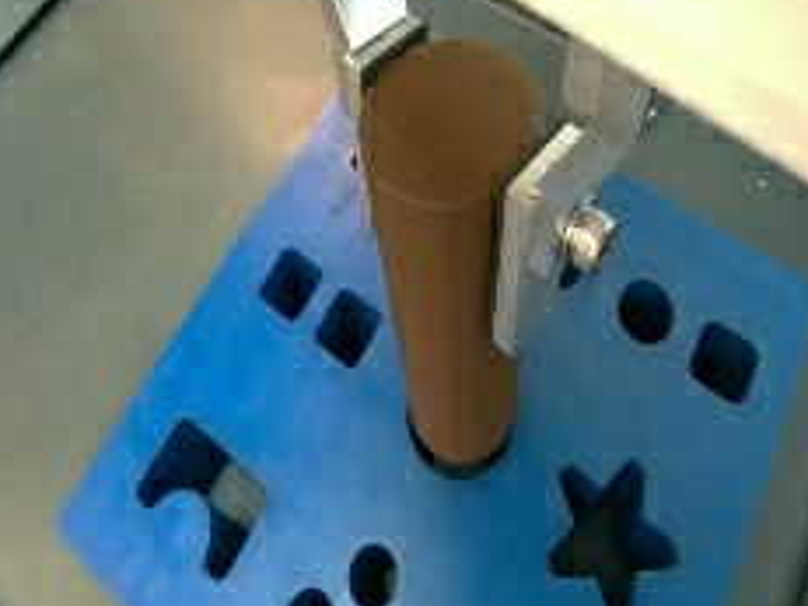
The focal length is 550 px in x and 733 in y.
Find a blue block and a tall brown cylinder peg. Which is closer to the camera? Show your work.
Blue block: pixel (257, 380), depth: about 23.0 cm
Tall brown cylinder peg: pixel (445, 131), depth: about 11.5 cm
Comparison: 11.5 < 23.0
Closer to the camera: tall brown cylinder peg
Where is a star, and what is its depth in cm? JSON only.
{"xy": [610, 541], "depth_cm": 23.7}
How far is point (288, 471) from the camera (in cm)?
21.6
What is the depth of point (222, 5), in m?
0.388
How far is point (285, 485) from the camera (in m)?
0.215
